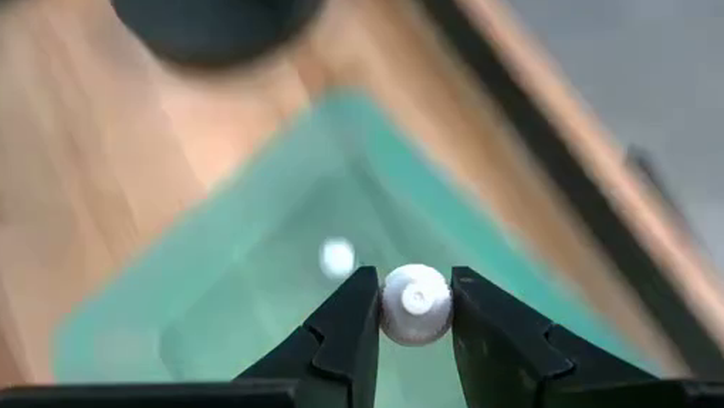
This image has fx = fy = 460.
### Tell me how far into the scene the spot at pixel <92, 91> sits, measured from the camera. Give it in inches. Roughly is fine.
13 in

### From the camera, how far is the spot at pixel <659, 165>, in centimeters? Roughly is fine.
104 cm

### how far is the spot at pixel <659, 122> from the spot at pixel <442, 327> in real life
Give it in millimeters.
1202 mm

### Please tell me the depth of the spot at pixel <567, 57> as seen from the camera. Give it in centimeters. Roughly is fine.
114 cm

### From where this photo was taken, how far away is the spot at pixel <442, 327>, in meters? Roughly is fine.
0.09 m

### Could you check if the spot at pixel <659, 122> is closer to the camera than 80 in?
Yep

